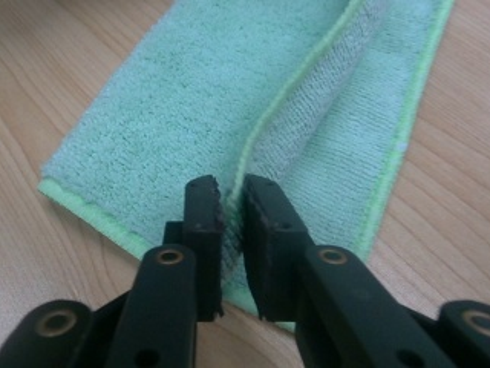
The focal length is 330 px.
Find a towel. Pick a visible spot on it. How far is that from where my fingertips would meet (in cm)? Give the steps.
Where the fingertips would meet: at (226, 203), depth: about 11.2 cm
Towel: at (267, 88), depth: about 15.4 cm
Forward = object depth - fingertip depth = 15.4 - 11.2 = 4.2 cm
Right of the fingertips: about 2.2 cm
Down from the fingertips: about -5.1 cm
Straight-line distance = sqrt(forward^2 + right^2 + down^2) = sqrt(4.2^2 + 2.2^2 + (-5.1)^2) = 7.0 cm
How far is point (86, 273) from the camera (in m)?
0.13
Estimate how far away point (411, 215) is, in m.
0.13
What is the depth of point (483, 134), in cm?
14.1
